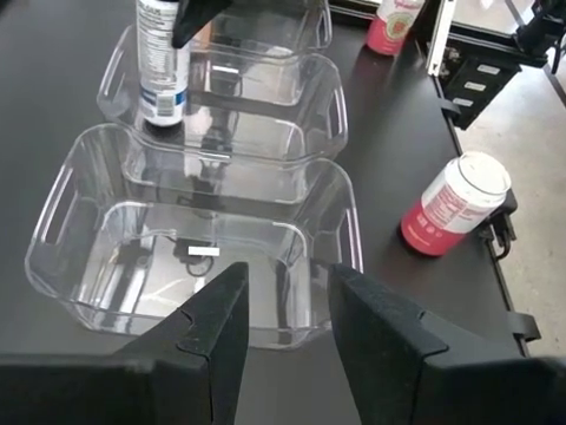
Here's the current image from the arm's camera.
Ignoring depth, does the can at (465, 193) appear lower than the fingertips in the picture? No.
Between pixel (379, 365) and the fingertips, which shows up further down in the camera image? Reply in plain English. In the camera image, pixel (379, 365) appears further down.
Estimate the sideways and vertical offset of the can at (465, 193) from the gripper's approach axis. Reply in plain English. The alignment correction needed for the can at (465, 193) in the tool frame is 0.191 metres to the right and 0.049 metres down.
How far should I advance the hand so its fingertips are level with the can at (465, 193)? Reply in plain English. The can at (465, 193) lies ahead of the gripper tips, along the gripper axis, by 0.261 metres.
